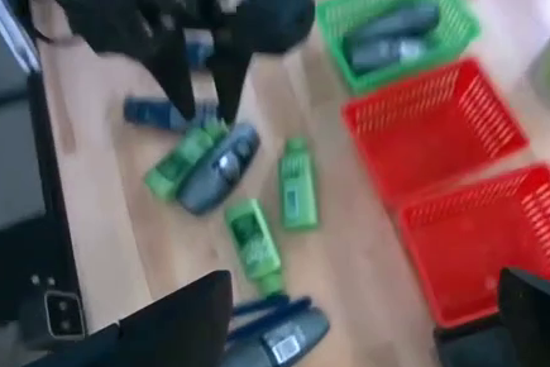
distance from camera to the red basket at (434, 127)?
Approximately 0.454 metres.
I'm curious how wide the red basket at (434, 127) is.
That'd be about 0.146 metres.
I'd like to know the distance between the green basket at (350, 17) and the red basket at (434, 127).
Straight line: 0.155 metres.
